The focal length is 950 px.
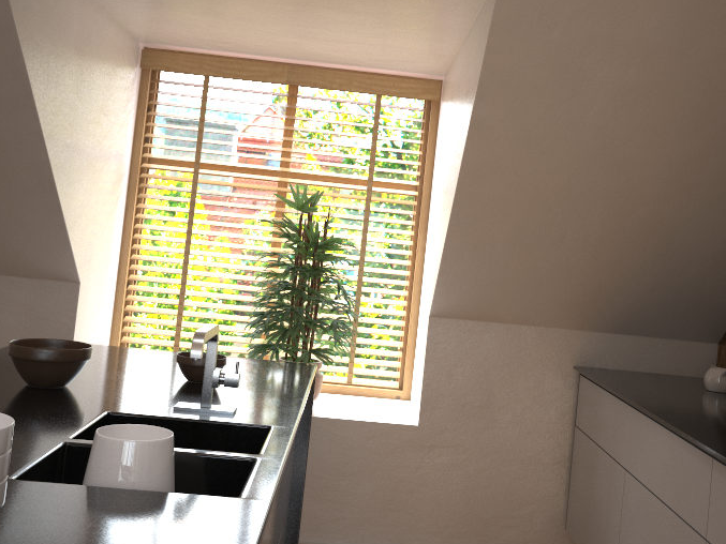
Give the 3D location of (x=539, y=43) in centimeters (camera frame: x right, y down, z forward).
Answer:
(54, -70, 285)

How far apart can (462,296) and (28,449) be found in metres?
2.28

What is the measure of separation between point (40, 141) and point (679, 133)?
220 cm

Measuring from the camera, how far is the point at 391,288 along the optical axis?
186 inches

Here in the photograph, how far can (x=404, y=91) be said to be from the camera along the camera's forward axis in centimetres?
452

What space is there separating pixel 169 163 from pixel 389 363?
145 cm

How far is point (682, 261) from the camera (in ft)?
11.9

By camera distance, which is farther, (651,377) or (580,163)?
(651,377)

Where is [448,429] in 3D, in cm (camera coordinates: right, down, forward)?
(36, 66, 406)

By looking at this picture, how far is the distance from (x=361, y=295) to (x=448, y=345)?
784 millimetres

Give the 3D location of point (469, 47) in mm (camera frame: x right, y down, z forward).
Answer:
(387, -819, 3401)

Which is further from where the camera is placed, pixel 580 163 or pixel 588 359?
pixel 588 359

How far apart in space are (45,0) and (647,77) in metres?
2.00

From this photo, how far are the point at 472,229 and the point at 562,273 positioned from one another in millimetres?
447

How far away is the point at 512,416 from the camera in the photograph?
4.06m

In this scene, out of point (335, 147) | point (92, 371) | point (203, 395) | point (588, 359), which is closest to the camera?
point (203, 395)

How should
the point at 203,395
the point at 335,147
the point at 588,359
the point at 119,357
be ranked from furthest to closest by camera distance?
the point at 335,147 > the point at 588,359 > the point at 119,357 > the point at 203,395

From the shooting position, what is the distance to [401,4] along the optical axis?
3.20 metres

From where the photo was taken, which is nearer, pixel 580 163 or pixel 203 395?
pixel 203 395

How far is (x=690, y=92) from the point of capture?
116 inches

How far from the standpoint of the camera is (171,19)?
3882 millimetres

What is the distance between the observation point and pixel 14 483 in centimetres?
167

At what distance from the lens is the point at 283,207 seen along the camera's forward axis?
468cm
